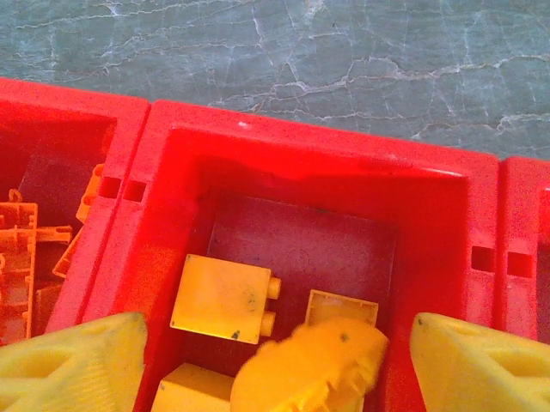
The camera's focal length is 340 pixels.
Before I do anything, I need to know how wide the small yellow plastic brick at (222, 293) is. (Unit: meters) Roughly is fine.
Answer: I'd put it at 0.04 m.
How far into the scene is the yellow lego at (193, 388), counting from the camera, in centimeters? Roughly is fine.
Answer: Looks like 14 cm.
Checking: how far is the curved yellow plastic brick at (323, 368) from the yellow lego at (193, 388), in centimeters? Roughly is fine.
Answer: It comes to 5 cm.
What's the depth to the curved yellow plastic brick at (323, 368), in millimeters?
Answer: 125 mm from the camera.
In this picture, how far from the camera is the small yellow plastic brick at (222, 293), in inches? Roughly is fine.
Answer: About 6 in.
